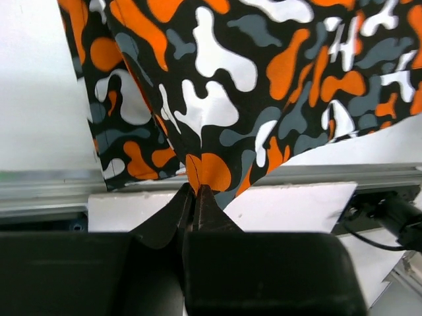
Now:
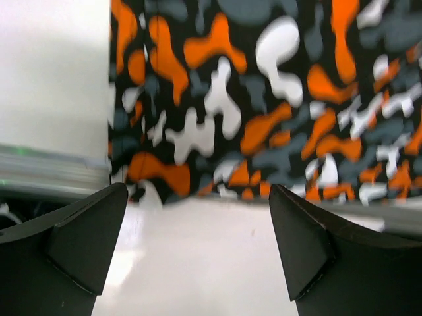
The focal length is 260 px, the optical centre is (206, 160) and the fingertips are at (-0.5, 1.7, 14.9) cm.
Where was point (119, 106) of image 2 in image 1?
[92, 100]
